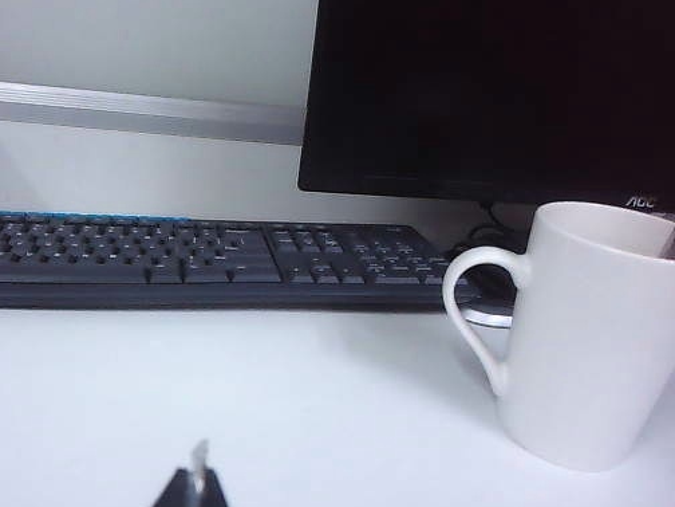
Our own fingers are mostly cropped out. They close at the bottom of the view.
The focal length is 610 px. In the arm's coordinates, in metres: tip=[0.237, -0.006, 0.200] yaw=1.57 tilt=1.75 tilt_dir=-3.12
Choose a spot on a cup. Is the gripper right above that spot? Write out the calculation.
Cup: pixel (595, 338)
Where the gripper would land: below the picture
Offset right in the picture ≈ 0.172 m
Offset up in the picture ≈ 0.182 m
Picture right, in the arm's axes = (cos(yaw), sin(yaw)) = (cos(1.57), sin(1.57)) = (0.001, 1.000)
Picture up, in the arm's axes = (-sin(yaw), cos(yaw)) = (-1.000, 0.001)
Move = offset right * picture right + offset up * picture up = 0.172 * (0.001, 1.000) + 0.182 * (-1.000, 0.001) = (-0.182, 0.172) m
Goal = tip + move = (0.237, -0.006) + (-0.182, 0.172) = (0.055, 0.166) m
Length of the move = sqrt((-0.182)^2 + 0.172^2) = 0.250 m
Lined up (within 0.02 m)? 0.250 >= 0.02, so no
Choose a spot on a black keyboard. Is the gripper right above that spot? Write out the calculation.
Black keyboard: pixel (152, 258)
Where the gripper would land: below the picture
Offset right in the picture ≈ -0.062 m
Offset up in the picture ≈ 0.336 m
Picture right, in the arm's axes = (cos(yaw), sin(yaw)) = (cos(1.57), sin(1.57)) = (0.001, 1.000)
Picture up, in the arm's axes = (-sin(yaw), cos(yaw)) = (-1.000, 0.001)
Move = offset right * picture right + offset up * picture up = -0.062 * (0.001, 1.000) + 0.336 * (-1.000, 0.001) = (-0.336, -0.062) m
Goal = tip + move = (0.237, -0.006) + (-0.336, -0.062) = (-0.099, -0.068) m
Length of the move = sqrt((-0.336)^2 + (-0.062)^2) = 0.342 m
Lined up (within 0.02 m)? 0.342 >= 0.02, so no
